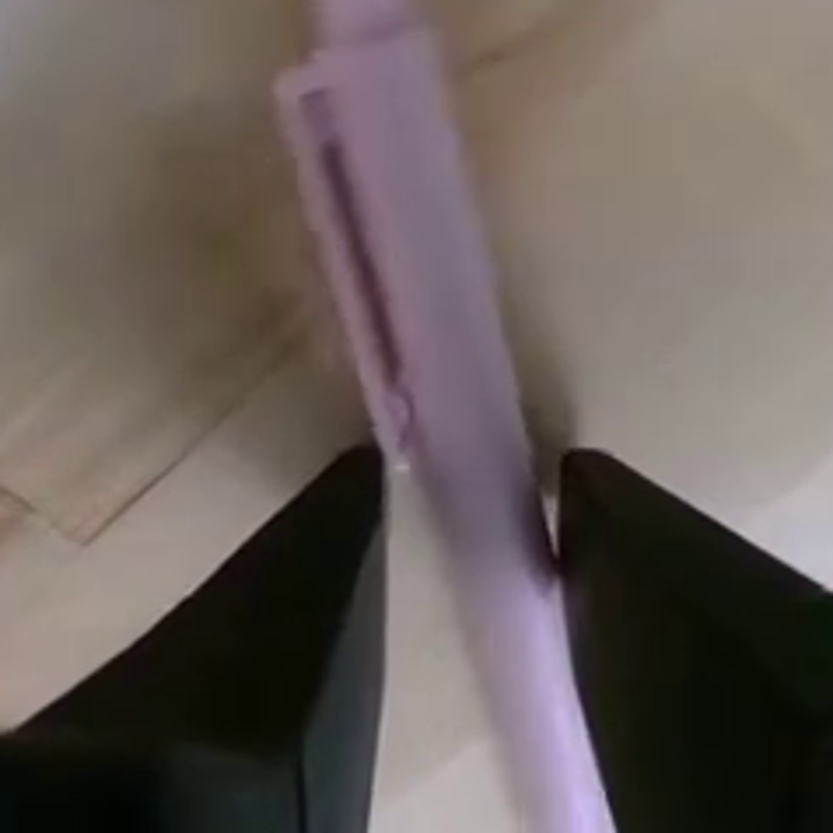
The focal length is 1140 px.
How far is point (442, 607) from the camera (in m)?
0.12
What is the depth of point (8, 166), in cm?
9.6
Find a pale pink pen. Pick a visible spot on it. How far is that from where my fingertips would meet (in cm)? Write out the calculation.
Where the fingertips would meet: at (485, 494), depth ≈ 10.9 cm
Pale pink pen: at (372, 138), depth ≈ 9.8 cm
Ahead = object depth - fingertip depth = 9.8 - 10.9 = -1.1 cm
Right of the fingertips ≈ -1.1 cm
Down from the fingertips ≈ -3.3 cm
Straight-line distance = √(ahead² + right² + down²) = √((-1.1)² + (-1.1)² + (-3.3)²) = 3.6 cm
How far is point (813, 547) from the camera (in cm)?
12.2
